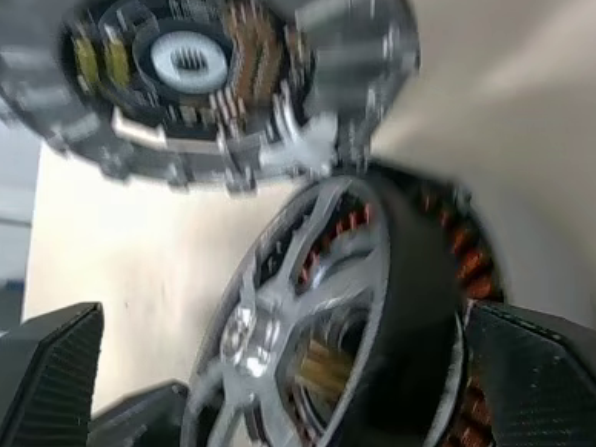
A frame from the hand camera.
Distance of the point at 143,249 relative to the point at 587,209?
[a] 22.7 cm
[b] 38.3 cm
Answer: [a]
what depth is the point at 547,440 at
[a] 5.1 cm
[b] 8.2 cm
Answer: [b]
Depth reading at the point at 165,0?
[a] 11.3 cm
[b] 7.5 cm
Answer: [a]
